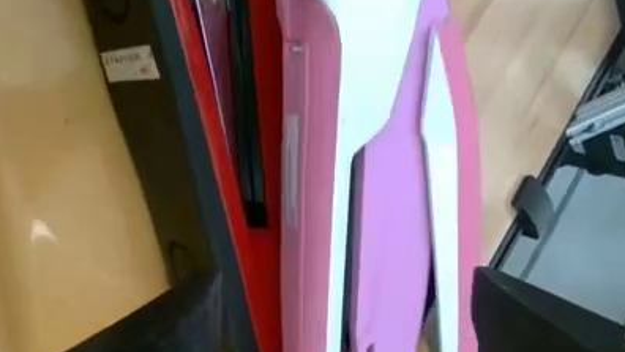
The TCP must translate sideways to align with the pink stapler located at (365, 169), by 0.8 cm to the right.
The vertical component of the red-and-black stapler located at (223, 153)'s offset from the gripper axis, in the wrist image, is 1.6 cm up.
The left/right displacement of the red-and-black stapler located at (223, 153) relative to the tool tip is 3.6 cm to the left.
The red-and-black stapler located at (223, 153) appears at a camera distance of 15.9 cm.
